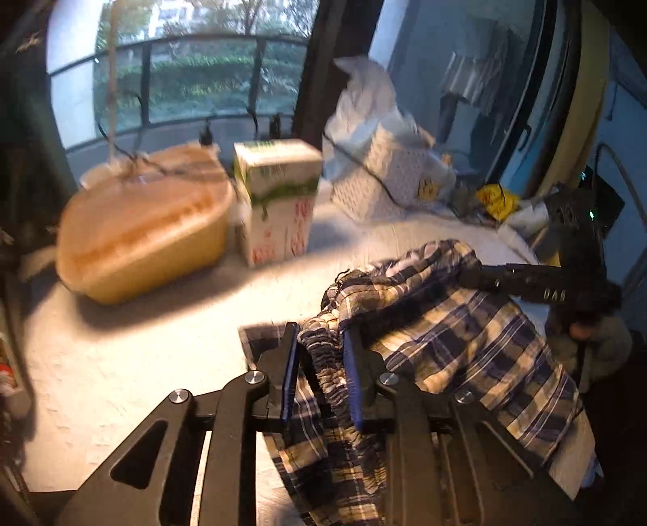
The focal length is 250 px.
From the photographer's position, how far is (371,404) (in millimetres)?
70

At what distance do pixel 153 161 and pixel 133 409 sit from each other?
20.6cm

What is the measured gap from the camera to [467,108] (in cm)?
125.9

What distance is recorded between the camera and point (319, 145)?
0.343 meters

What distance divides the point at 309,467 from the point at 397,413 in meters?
0.082

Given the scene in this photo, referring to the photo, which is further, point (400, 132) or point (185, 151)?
point (400, 132)

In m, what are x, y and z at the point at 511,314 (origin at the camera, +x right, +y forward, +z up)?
(0.170, 0.171, -0.043)

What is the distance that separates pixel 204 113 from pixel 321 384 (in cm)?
190.9

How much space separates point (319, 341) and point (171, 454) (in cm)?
8.9

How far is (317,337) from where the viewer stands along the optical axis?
0.122 metres

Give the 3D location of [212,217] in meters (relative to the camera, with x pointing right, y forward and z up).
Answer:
(-0.078, 0.165, 0.035)

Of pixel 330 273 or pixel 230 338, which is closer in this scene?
pixel 230 338

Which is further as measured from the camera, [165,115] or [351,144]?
[165,115]

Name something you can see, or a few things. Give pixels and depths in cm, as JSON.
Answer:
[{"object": "gathered elastic waistband", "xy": [328, 364], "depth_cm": 11.8}, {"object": "tan lidded tub", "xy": [146, 239], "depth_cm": 14.6}, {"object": "green-and-white carton", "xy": [279, 194], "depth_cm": 19.3}, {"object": "white textured table", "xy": [121, 364], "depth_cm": 13.2}]

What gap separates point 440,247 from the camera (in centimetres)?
18.7

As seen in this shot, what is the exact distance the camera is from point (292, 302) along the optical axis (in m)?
0.213

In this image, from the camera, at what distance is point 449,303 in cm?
17.3

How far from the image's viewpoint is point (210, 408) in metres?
0.067
